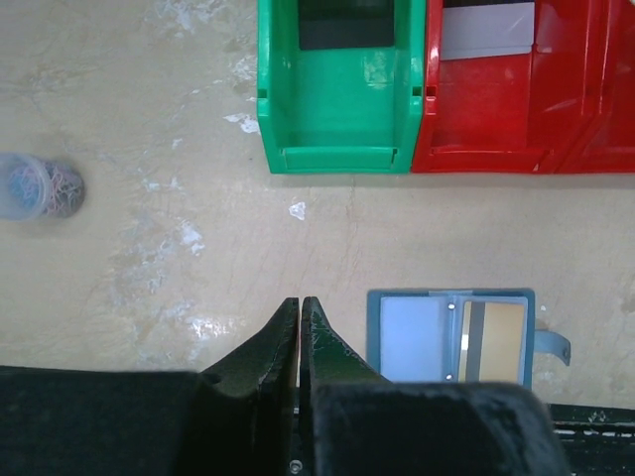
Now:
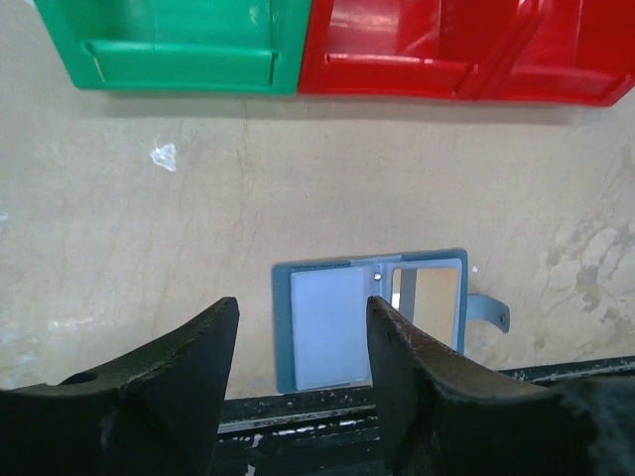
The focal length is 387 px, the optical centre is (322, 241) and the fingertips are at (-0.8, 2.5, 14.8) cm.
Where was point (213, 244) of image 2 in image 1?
[326, 272]
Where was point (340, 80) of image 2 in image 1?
[441, 164]
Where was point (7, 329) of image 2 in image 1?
[196, 317]
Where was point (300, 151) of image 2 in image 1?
[391, 207]
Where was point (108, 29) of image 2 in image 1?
[290, 134]
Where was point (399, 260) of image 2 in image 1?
[471, 294]
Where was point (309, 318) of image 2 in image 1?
[393, 333]
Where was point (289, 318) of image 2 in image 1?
[378, 332]
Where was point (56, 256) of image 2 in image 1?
[227, 273]
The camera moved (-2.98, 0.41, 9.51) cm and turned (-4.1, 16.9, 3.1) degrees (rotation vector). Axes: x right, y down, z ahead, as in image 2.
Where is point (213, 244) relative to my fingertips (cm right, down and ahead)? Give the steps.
Match in image 1: (326, 272)
Lens distortion: small
Without the rotation = (326, 272) rotated by (4.1, -16.9, -3.1) degrees = (210, 248)
Shift in y = 248 − 244 = 4 px, too small to triangulate
Depth ≈ 26.6 cm
Right of the camera = (x − centre x) × depth / focal length = (213 − 322) × 26.6 / 387 = -7.5 cm
Down from the camera = (y − centre y) × depth / focal length = (244 − 241) × 26.6 / 387 = 0.2 cm
Offset = (right, down, depth) − fingertips = (-7.5, 0.2, 26.6) − (-0.8, 2.5, 14.8) = (-6.7, -2.3, 11.8) cm
If I closed now, would that point be between the fingertips? no
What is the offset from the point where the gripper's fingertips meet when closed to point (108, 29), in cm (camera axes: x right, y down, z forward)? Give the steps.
Match in image 1: (290, 134)
Lens distortion: small
Without the rotation = (290, 134) rotated by (4.1, -16.9, -3.1) degrees = (159, 99)
Shift in y = 99 − 29 = 70 px
Pixels from centre = 99 − 241 = -142 px
Depth = (focal length × move down − pixels from centre × move ahead) / shift = (387 × 0.41 − (-142) × 9.51) / 70 = (158.67 − (-1350.42)) / 70 = 1509.09 / 70 = 21.6 cm
Right of the camera ≈ -12.1 cm
Down from the camera ≈ -12.0 cm
Offset = (right, down, depth) − fingertips = (-12.1, -12.0, 21.6) − (-0.8, 2.5, 14.8) = (-11.3, -14.5, 6.8) cm
If I closed now, would that point be between the fingertips? no
